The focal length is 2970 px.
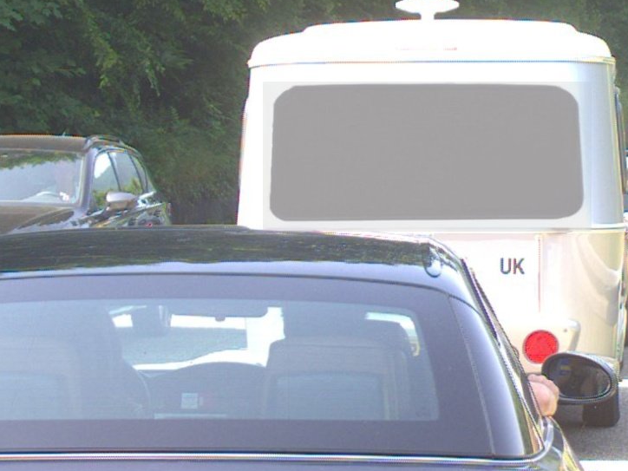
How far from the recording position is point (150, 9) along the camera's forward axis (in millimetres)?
39183

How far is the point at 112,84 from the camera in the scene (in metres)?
39.5

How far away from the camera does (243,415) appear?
7447 millimetres

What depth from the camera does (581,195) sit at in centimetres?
1456

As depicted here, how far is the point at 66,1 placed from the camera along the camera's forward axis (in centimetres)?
3516

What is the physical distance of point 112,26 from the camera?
36139 millimetres

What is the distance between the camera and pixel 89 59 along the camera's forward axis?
36585 millimetres

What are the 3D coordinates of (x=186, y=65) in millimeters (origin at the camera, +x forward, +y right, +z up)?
(37808, -1613, 2146)

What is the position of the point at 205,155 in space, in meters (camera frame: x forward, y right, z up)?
(40.79, -1.49, 1.09)

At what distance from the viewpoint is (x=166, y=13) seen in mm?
38850

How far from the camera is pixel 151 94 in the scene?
3905 centimetres

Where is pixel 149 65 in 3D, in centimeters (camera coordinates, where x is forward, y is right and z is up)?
(3725, -206, 212)
